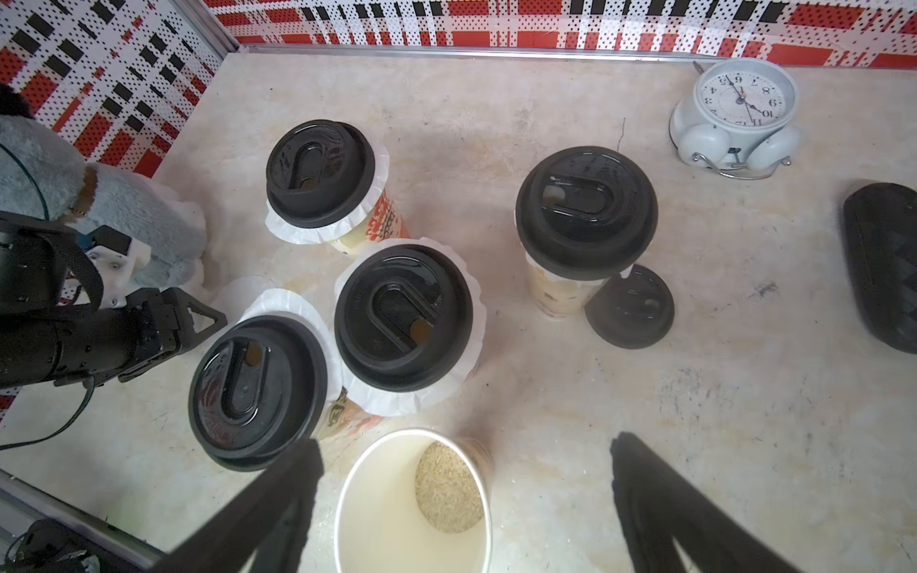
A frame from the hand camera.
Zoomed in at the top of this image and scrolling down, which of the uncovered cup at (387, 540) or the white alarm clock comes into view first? the white alarm clock
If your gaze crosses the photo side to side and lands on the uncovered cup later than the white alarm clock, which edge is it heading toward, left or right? left
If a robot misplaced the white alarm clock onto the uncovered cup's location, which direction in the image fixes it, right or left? right
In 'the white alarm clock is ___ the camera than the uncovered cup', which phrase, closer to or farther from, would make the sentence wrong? closer to
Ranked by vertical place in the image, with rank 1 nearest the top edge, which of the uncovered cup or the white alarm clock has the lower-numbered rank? the white alarm clock
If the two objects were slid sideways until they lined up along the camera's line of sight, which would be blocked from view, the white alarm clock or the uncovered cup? the white alarm clock
